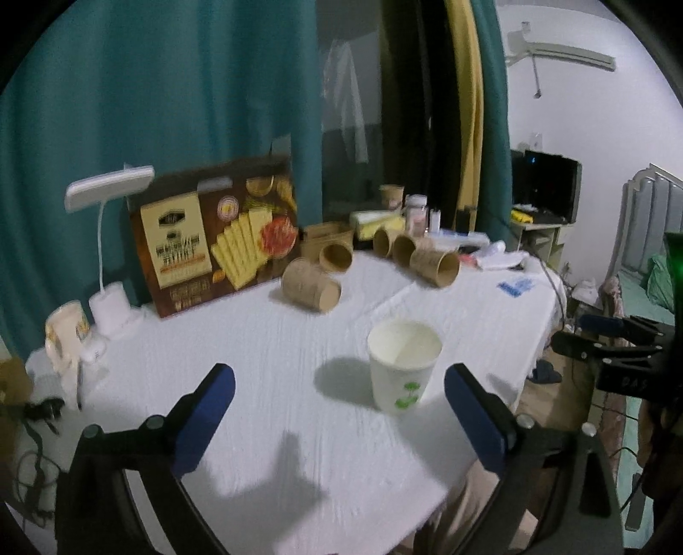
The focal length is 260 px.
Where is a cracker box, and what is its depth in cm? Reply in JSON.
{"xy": [214, 232], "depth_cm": 43.9}
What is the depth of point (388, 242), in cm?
61.3
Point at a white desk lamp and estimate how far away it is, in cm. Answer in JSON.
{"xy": [115, 316], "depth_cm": 37.6}
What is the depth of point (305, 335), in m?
0.387
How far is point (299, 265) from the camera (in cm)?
44.6
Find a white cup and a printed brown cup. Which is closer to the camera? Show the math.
White cup: pixel (404, 349), depth ≈ 26.6 cm
Printed brown cup: pixel (307, 286), depth ≈ 42.2 cm
Depths: 26.6 < 42.2
Answer: white cup
